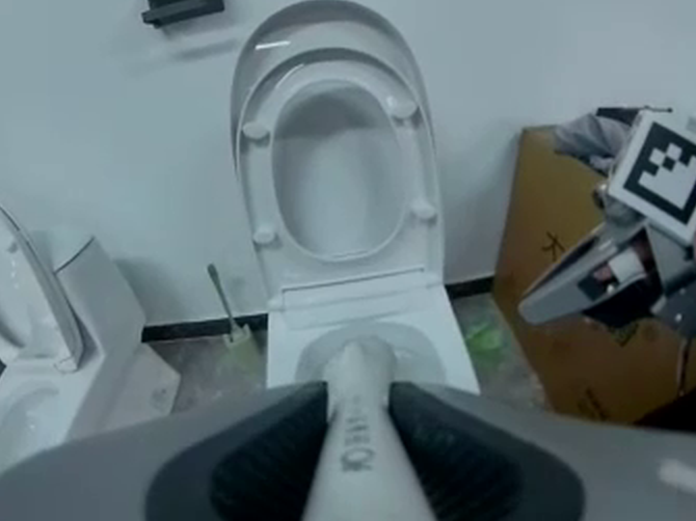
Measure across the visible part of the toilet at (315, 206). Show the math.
Actual size ≈ 36.2 cm
Edge pixels: (246, 217), (439, 189)
Size in the image = √((439 − 246)² + (217 − 189)²) = 195 px
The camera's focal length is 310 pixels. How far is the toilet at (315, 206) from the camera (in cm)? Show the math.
Depth = focal length × actual size / size in the image = 310 × 36.2 / 195 = 57.5 cm
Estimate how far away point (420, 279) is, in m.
0.644
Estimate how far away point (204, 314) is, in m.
1.071
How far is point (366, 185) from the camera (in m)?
0.614
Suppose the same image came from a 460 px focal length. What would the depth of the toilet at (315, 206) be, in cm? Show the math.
Depth = focal length × actual size / size in the image = 460 × 36.2 / 195 = 85.4 cm
